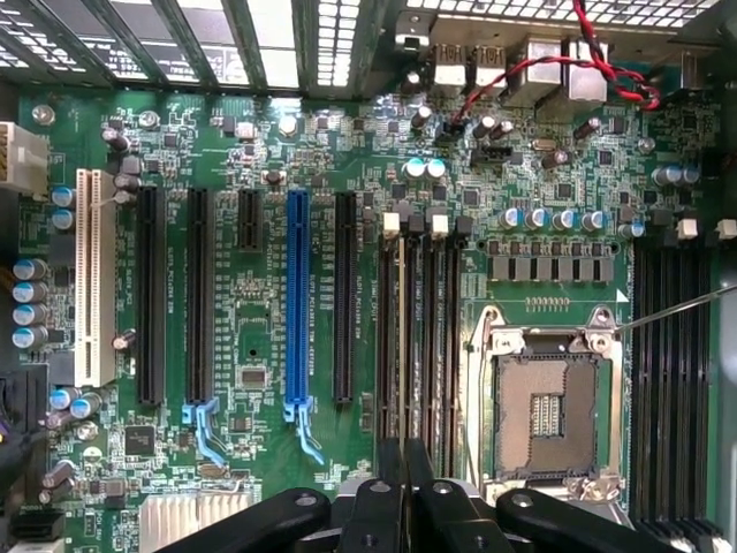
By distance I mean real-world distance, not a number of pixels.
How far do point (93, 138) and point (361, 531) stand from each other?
7.54 inches

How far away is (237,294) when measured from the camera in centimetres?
19.9

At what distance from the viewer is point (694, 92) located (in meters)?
0.20

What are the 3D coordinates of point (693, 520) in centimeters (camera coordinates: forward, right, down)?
(21.9, 15.9, 11.6)

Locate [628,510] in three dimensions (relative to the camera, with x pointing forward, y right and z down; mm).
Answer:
(221, 129, 113)

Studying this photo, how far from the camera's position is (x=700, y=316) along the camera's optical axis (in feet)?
0.71

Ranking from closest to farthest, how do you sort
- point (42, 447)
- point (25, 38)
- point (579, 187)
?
1. point (25, 38)
2. point (42, 447)
3. point (579, 187)

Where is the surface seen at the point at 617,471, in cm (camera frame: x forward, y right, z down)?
(21.9, 12.2, 9.3)

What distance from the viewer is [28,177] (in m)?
0.18

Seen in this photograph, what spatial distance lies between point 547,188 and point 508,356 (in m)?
0.08

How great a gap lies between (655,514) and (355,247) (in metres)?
0.19

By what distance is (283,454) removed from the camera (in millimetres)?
202

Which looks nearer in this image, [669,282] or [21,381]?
[21,381]

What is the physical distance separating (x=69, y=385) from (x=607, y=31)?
26.5cm

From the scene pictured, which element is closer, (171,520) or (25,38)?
(25,38)

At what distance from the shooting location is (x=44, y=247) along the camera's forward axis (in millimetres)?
189

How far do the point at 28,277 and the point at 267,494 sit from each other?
0.14 m

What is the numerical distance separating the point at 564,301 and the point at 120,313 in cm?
20.1

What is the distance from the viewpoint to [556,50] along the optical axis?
0.18 metres

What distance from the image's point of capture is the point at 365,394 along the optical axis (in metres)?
0.21

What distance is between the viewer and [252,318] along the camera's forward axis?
200 mm

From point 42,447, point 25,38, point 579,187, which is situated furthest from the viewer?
point 579,187
